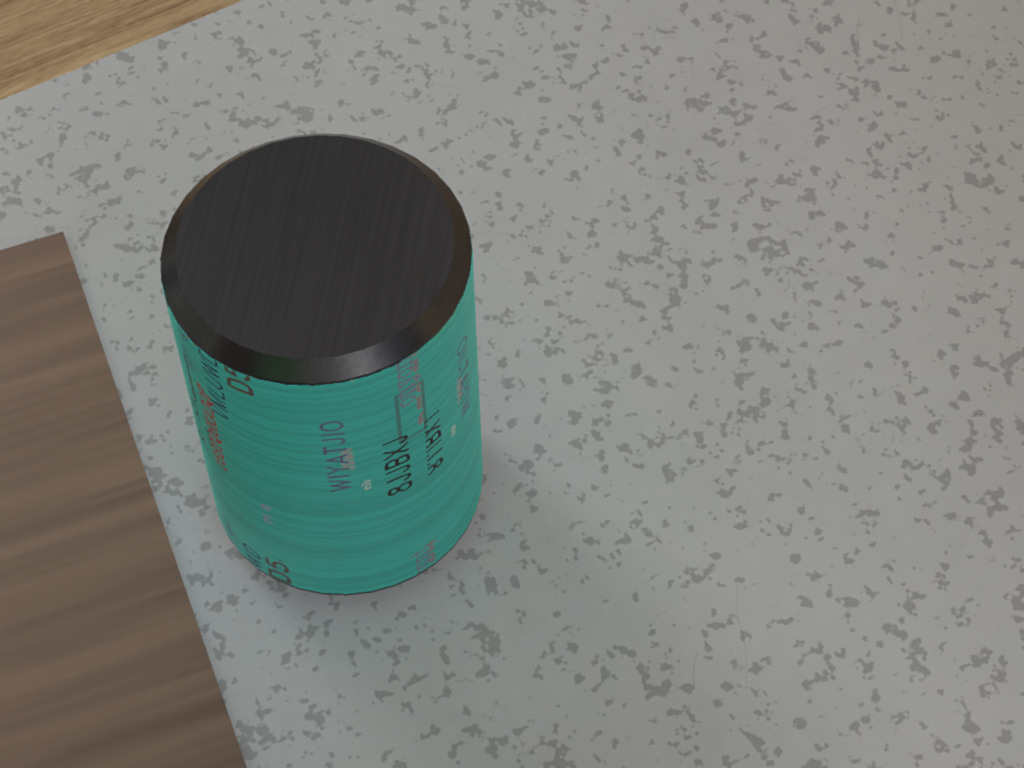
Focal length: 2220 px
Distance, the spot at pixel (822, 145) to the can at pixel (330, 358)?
around 9.1 inches
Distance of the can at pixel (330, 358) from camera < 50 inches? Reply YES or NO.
YES
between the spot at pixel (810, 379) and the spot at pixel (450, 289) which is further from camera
the spot at pixel (810, 379)
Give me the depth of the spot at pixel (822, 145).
around 26.8 inches
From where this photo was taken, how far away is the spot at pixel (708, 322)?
around 25.4 inches
